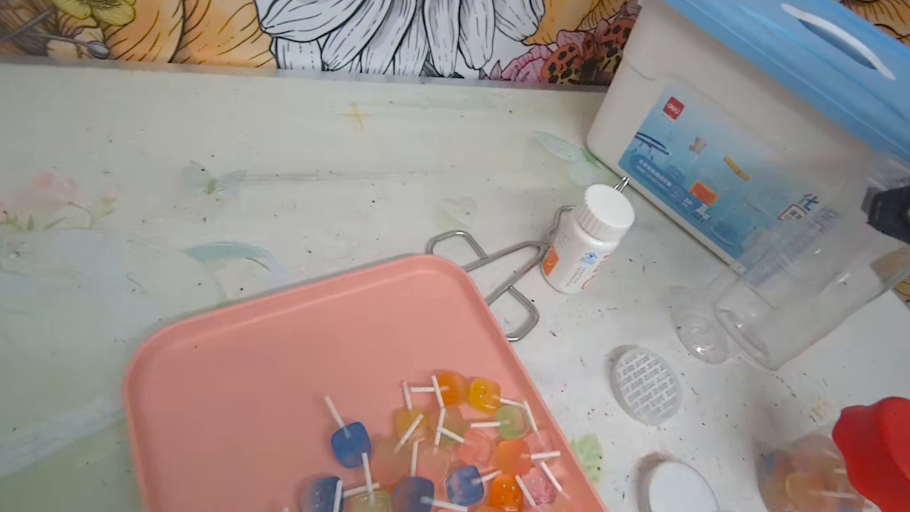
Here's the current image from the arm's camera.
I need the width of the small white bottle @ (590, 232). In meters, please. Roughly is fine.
0.04 meters
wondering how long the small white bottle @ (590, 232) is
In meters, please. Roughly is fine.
0.09 meters
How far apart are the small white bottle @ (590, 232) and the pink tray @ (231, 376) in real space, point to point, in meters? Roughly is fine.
0.25 meters
